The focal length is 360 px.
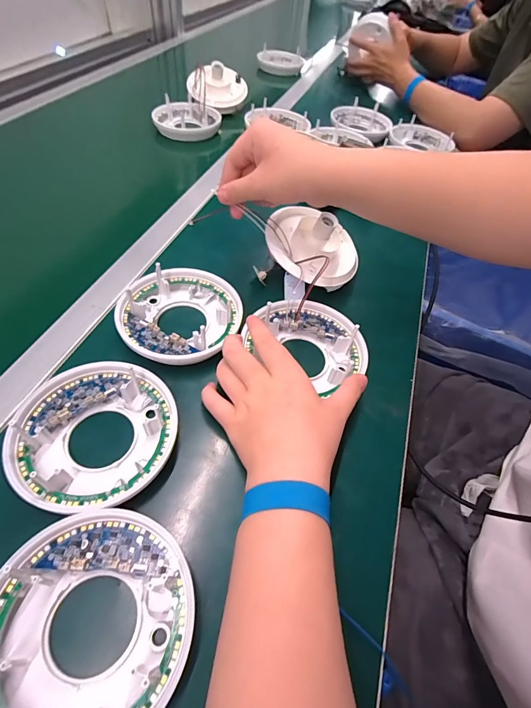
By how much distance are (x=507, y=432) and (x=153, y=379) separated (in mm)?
453

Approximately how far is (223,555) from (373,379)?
0.227m

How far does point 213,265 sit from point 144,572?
14.36 inches

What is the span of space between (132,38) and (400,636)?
150.4 cm

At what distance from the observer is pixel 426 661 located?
350mm

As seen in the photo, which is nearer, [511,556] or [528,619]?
[528,619]

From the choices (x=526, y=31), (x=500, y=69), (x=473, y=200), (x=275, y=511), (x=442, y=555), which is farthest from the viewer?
(x=500, y=69)

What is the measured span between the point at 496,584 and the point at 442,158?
0.385m

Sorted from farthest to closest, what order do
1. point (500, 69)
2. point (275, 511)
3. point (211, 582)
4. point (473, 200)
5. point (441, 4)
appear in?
point (441, 4) → point (500, 69) → point (473, 200) → point (211, 582) → point (275, 511)

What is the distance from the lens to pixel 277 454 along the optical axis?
265 mm

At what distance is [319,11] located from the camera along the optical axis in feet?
6.760

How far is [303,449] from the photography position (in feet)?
0.865

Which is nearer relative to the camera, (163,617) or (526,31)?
(163,617)

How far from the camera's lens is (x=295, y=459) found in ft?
0.849

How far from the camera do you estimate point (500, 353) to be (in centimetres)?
65.0

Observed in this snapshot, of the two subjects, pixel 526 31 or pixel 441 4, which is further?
pixel 441 4

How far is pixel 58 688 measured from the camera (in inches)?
8.55

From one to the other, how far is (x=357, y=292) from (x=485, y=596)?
331mm

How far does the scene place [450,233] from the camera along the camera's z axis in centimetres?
35.7

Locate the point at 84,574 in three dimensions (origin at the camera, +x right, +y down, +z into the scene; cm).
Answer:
(-12.7, 15.5, 25.2)

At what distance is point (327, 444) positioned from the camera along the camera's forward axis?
273mm

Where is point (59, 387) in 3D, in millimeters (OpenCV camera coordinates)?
(-187, 30, 327)

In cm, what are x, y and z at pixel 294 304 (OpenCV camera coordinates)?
(3.4, -5.7, 41.4)
